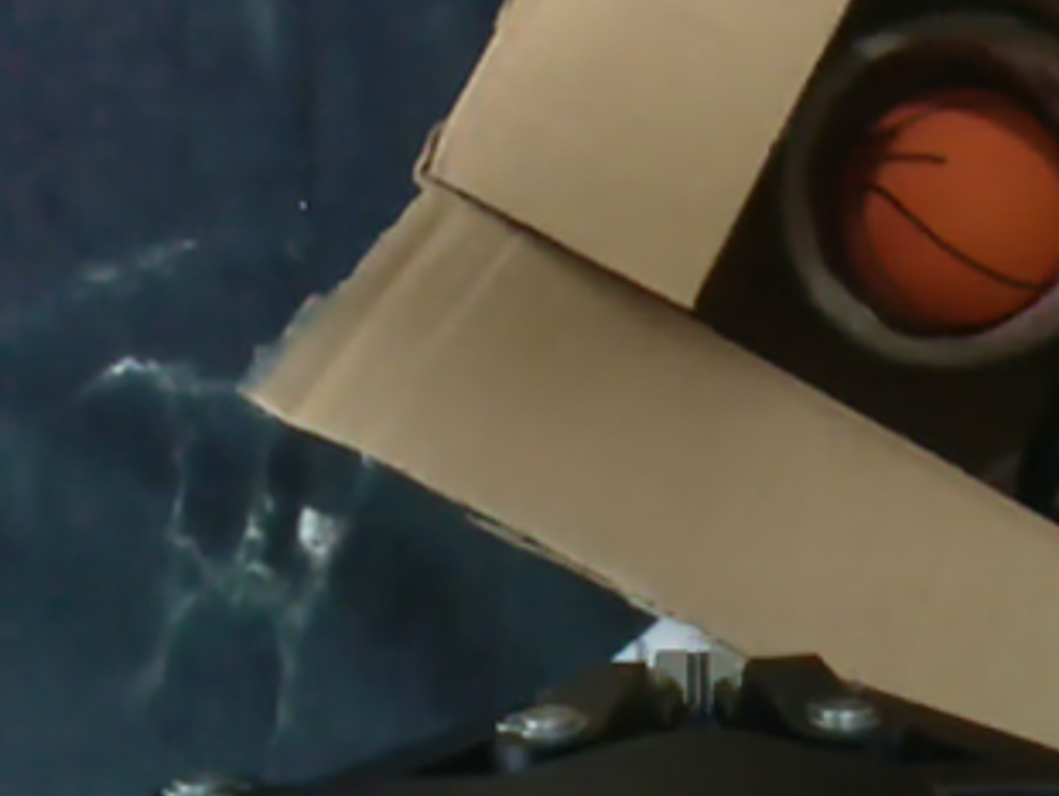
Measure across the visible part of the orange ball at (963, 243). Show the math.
Actual span ≈ 5.6 cm
Opposite edges: (939, 97), (977, 326)
Span in pixels = sqrt((977 - 939)^2 + (326 - 97)^2) = 232 px
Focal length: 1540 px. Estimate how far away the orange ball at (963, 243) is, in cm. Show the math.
Distance from the camera = focal length * actual span / span in pixels = 1540 * 5.6 / 232 = 37.2 cm
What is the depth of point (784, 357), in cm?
39.3
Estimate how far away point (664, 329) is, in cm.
27.9
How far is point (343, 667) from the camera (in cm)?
41.5
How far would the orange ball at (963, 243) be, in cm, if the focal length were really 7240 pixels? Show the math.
Distance from the camera = focal length * actual span / span in pixels = 7240 * 5.6 / 232 = 174.8 cm
